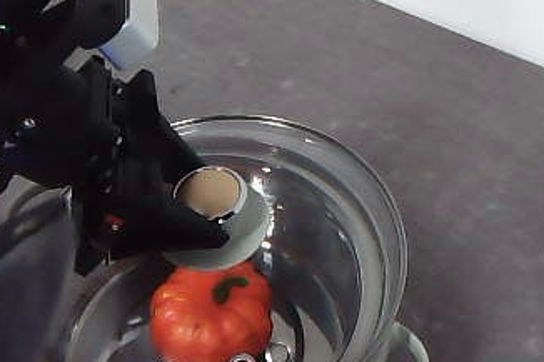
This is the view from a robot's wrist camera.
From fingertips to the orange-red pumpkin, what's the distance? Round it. Close to 15 in.
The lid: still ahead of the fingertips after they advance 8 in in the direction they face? yes
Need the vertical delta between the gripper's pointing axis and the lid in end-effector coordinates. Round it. Just 10 in down.
